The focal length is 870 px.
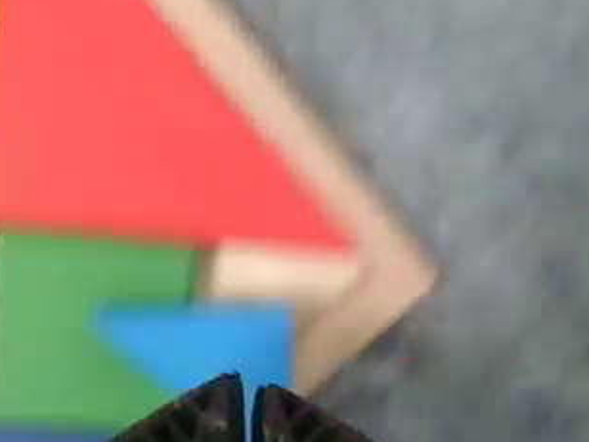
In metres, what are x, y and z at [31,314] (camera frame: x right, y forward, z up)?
(-0.046, 0.151, -0.016)

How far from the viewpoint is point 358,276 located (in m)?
0.166

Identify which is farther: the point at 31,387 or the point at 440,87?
the point at 440,87

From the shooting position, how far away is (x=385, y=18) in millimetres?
178

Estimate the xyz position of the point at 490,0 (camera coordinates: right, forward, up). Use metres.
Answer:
(0.040, 0.182, 0.045)

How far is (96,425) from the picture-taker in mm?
154

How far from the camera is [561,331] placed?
181 millimetres

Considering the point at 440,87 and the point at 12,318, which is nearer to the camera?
the point at 12,318

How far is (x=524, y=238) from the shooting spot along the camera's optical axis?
181mm

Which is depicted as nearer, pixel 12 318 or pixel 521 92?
pixel 12 318

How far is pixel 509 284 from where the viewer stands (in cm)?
18.0

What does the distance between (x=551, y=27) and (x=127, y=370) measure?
0.111 metres

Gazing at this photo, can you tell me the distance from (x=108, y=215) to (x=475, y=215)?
7.4cm

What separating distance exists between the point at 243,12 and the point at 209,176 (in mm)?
36

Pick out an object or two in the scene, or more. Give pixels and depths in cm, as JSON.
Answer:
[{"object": "green square", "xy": [50, 326], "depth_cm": 15.2}, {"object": "tray", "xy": [280, 119], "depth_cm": 16.6}, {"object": "red triangle", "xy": [96, 115], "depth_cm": 15.9}, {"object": "light blue triangle", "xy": [199, 345], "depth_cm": 15.3}]

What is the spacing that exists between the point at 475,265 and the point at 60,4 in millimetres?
95

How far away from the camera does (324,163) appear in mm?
167

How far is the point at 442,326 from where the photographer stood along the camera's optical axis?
0.581ft
